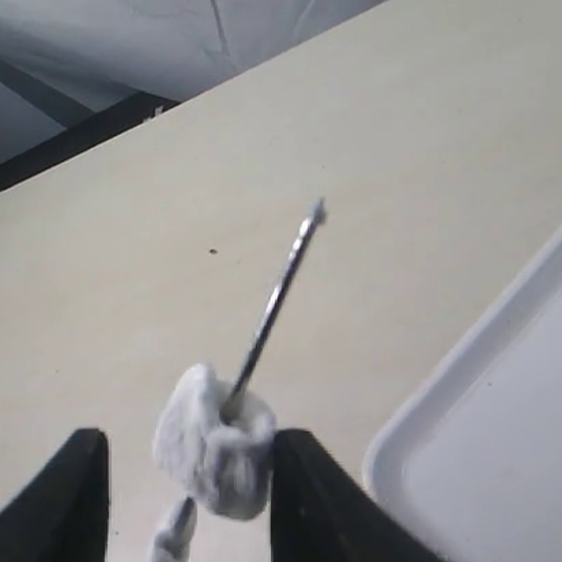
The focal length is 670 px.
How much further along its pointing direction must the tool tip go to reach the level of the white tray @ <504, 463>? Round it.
It's 6 inches.
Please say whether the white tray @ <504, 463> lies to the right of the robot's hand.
yes
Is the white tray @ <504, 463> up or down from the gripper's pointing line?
It's down.
